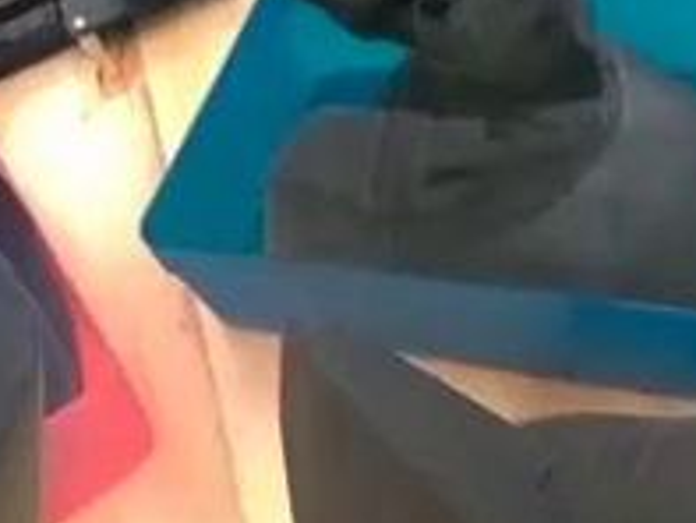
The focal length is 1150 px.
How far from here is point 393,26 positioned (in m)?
0.383

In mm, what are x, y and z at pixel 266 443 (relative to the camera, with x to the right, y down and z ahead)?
(-36, 78, 504)

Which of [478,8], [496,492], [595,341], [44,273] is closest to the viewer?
[496,492]

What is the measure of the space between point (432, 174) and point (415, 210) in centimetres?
1.6

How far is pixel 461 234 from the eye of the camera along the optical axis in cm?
45.5

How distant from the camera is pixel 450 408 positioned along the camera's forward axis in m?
0.088

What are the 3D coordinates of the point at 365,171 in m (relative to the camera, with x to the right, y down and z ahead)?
(0.005, -0.033, 0.436)

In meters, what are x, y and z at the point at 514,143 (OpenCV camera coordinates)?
(0.058, -0.044, 0.448)

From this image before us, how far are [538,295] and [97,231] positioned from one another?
0.273 metres

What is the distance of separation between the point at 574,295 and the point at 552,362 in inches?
2.11

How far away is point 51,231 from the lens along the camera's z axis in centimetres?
62.4

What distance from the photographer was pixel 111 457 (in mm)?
497

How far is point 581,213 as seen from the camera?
1.504ft

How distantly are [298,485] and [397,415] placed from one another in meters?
0.020

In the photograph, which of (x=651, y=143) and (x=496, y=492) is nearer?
(x=496, y=492)

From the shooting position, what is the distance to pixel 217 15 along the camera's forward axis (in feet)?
2.283

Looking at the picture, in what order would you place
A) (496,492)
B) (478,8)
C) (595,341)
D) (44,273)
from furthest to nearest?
(44,273) → (595,341) → (478,8) → (496,492)

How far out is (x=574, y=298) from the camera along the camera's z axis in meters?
0.422

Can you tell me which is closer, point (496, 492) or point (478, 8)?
point (496, 492)

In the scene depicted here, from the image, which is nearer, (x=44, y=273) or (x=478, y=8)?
(x=478, y=8)

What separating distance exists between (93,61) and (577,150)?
1.159ft

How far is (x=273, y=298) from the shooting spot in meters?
0.500

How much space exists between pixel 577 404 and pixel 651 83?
5.25 inches
